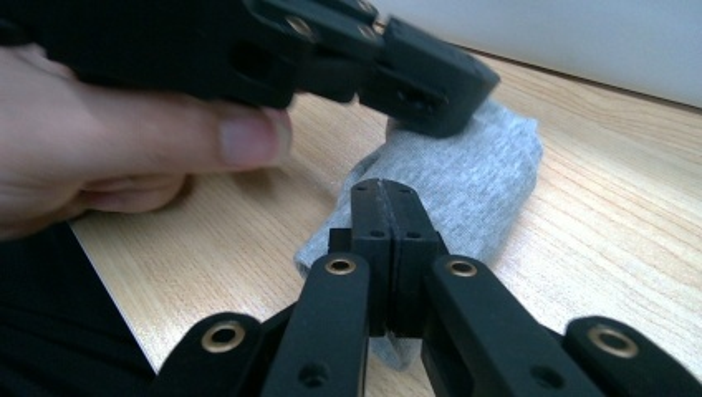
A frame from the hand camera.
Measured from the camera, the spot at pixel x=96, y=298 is 147 mm away.
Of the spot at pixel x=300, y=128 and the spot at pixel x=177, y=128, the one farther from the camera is the spot at pixel x=300, y=128.
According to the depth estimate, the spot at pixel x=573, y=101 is 158 mm from the camera.
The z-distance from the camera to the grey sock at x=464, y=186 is 96 mm.
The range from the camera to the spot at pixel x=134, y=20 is 68 mm.
